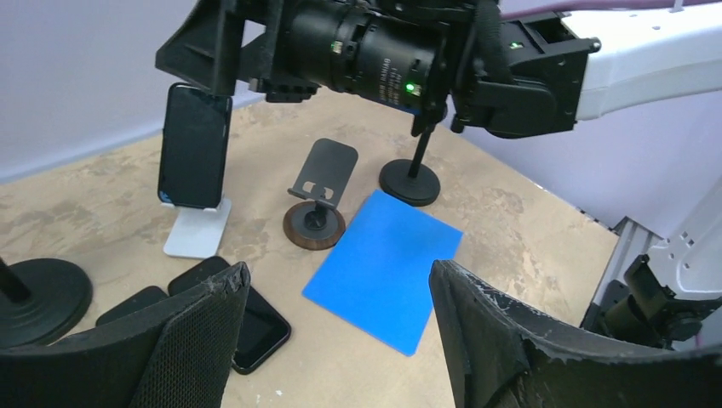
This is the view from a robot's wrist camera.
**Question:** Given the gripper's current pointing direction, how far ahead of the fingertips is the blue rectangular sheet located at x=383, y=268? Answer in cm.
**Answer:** 20.7

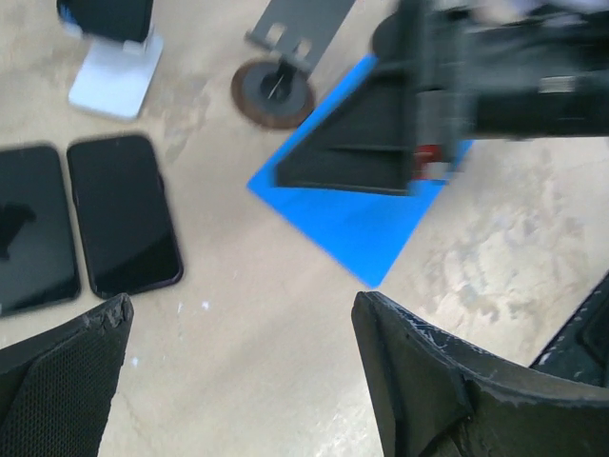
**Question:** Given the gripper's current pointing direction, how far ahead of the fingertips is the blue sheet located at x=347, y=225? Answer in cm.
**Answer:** 19.7

